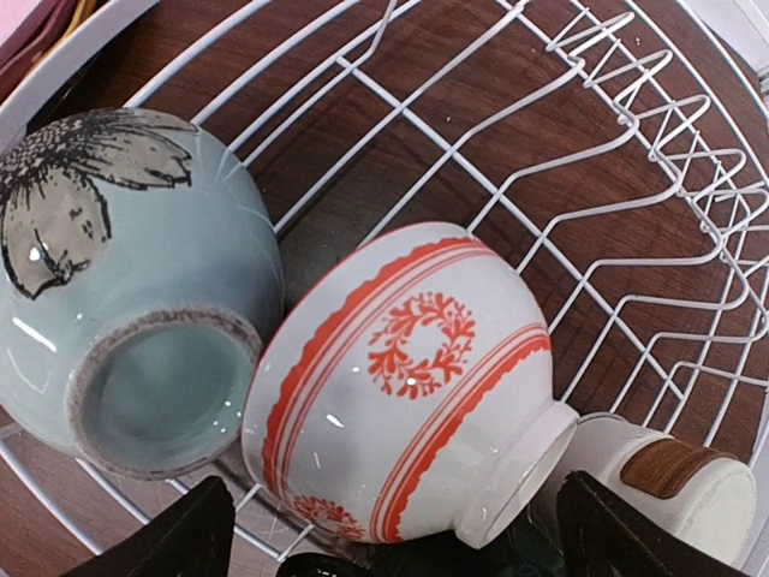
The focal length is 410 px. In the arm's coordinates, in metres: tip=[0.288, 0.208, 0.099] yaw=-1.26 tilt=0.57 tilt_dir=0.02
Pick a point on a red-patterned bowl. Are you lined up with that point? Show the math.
Red-patterned bowl: pixel (404, 420)
Spot straight below the gripper: (397, 504)
Gap right in the picture: about 0.000 m
Gap up in the picture: about 0.024 m
Picture right, in the arm's axes = (cos(yaw), sin(yaw)) = (cos(-1.26), sin(-1.26)) = (0.306, -0.952)
Picture up, in the arm's axes = (-sin(yaw), cos(yaw)) = (0.952, 0.306)
Move = gap right * picture right + gap up * picture up = 0.000 * (0.306, -0.952) + 0.024 * (0.952, 0.306) = (0.023, 0.007) m
Target = tip + move = (0.288, 0.208) + (0.023, 0.007) = (0.311, 0.215) m
Length of the move = sqrt(0.023^2 + 0.007^2) = 0.024 m
Lined up (within 0.02 m)? 0.024 >= 0.02, so no
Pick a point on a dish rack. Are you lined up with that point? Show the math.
Dish rack: pixel (607, 60)
Spot straight below the gripper: (397, 504)
Gap right in the picture: about 0.179 m
Gap up in the picture: about 0.234 m
Picture right, in the arm's axes = (cos(yaw), sin(yaw)) = (cos(-1.26), sin(-1.26)) = (0.306, -0.952)
Picture up, in the arm's axes = (-sin(yaw), cos(yaw)) = (0.952, 0.306)
Move = gap right * picture right + gap up * picture up = 0.179 * (0.306, -0.952) + 0.234 * (0.952, 0.306) = (0.278, -0.099) m
Target = tip + move = (0.288, 0.208) + (0.278, -0.099) = (0.566, 0.109) m
Length of the move = sqrt(0.278^2 + (-0.099)^2) = 0.295 m
Lined up (within 0.02 m)? 0.295 >= 0.02, so no
